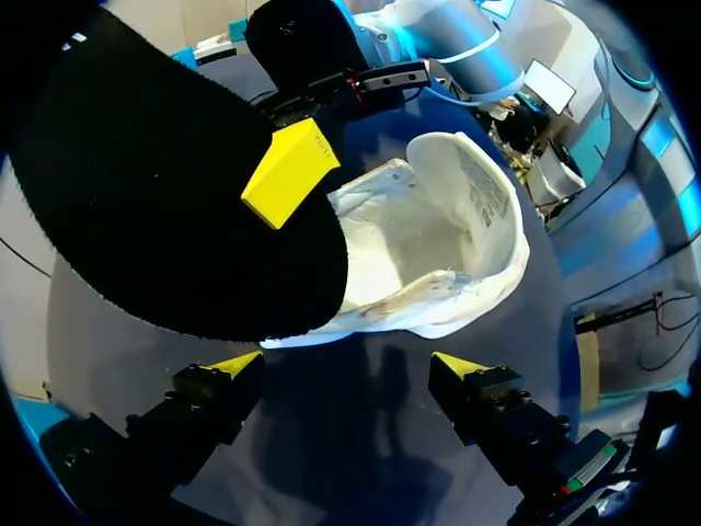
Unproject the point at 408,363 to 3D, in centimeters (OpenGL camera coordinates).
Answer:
(5.5, -8.7, -19.6)

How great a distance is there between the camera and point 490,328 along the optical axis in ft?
0.70

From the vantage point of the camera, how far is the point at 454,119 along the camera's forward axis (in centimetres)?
36.3

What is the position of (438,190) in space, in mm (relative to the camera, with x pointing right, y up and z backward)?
(52, 45, -122)

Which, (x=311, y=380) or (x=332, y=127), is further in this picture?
(x=311, y=380)

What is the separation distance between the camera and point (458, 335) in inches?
8.23

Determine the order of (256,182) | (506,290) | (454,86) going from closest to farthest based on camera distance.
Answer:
(256,182), (506,290), (454,86)

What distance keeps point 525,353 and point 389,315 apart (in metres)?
0.22

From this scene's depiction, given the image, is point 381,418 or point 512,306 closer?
point 381,418

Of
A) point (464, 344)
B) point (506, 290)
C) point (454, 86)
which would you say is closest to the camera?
point (506, 290)

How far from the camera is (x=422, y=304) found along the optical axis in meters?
0.12

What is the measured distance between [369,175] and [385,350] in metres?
0.15

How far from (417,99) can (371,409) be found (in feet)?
1.77

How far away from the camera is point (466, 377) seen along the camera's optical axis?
6.9cm

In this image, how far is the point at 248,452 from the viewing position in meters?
0.15

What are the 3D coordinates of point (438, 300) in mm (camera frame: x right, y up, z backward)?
(53, -19, -129)

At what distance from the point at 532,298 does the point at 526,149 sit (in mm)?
2393

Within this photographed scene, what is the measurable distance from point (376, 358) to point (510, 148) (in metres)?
2.43

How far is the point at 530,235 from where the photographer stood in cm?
27.1

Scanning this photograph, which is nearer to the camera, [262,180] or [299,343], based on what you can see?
[262,180]

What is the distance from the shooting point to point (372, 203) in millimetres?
154

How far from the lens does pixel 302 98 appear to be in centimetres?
11.0

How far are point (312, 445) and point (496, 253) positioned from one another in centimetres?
20.4
